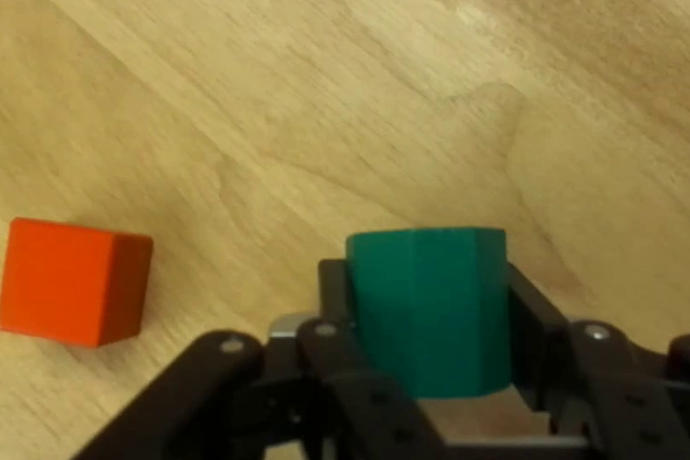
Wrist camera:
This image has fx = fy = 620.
- will need to grip the orange block seen at x=55, y=280, how wide is it
Measure in metres.
- About 0.041 metres.
- quick check: the green block seen at x=428, y=305 or the orange block seen at x=55, y=280 closer to cam?
- The green block.
